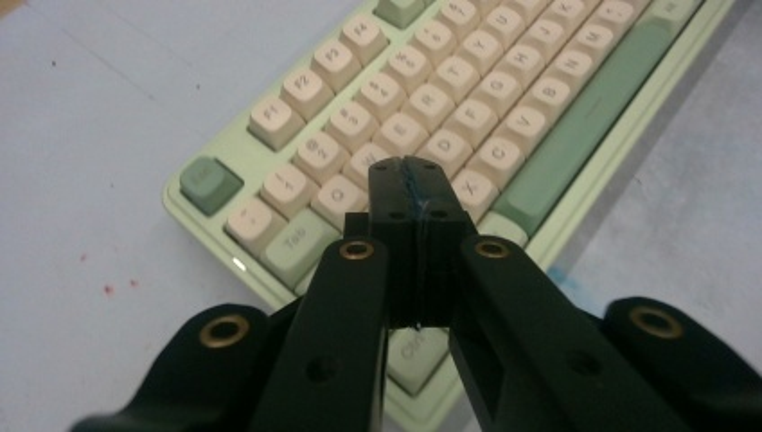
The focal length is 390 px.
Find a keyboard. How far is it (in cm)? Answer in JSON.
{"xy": [511, 89], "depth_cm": 16.4}
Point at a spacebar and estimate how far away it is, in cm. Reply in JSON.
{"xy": [532, 193], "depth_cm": 14.5}
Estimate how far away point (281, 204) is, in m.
0.148
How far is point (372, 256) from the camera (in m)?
0.078
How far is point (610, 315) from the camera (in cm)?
6.4
